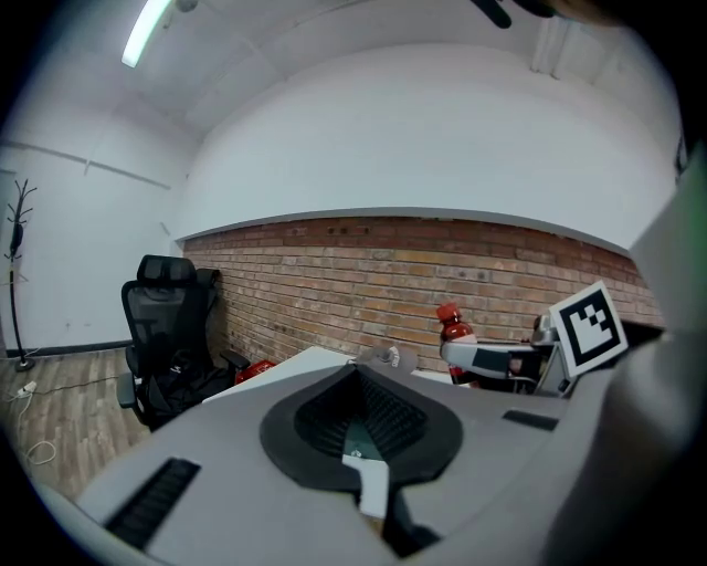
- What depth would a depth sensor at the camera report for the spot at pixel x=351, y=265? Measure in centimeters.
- Maybe 81.6 cm.
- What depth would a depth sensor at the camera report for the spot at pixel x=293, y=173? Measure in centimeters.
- Maybe 80.1 cm.
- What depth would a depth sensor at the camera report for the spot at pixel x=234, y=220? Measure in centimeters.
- Maybe 97.8 cm.
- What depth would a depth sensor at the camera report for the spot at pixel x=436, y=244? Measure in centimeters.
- Maybe 68.3 cm.
